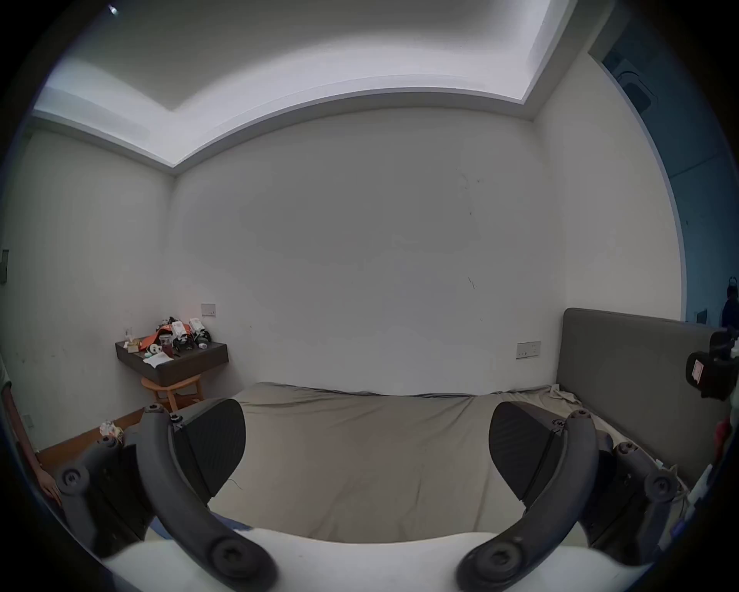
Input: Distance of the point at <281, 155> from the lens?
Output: 1.25 metres
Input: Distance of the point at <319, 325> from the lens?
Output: 1.24 metres
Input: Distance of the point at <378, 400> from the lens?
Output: 1.14 metres
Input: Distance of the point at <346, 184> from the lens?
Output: 1.19 metres
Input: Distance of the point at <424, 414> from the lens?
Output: 0.96 metres
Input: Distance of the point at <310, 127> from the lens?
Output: 1.21 metres
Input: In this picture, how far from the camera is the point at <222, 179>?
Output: 1.33 metres
